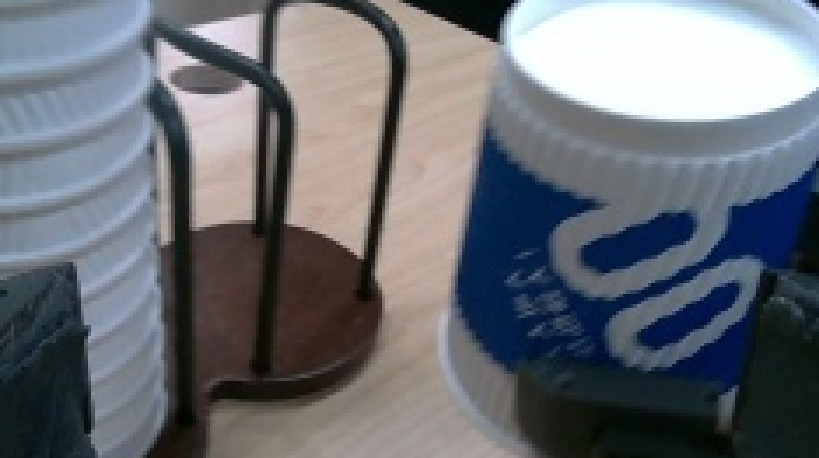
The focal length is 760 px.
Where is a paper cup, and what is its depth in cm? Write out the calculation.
Location: (663, 92)
Edge pixels: (476, 180), (791, 244)
Size in the image = √((791 - 476)² + (244 - 180)²) = 321 px
Actual size ≈ 6.2 cm
Depth = focal length · actual size / size in the image = 760 · 6.2 / 321 = 14.7 cm
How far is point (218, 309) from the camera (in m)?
0.32
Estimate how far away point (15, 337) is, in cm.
8.0
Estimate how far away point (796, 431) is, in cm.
8.7
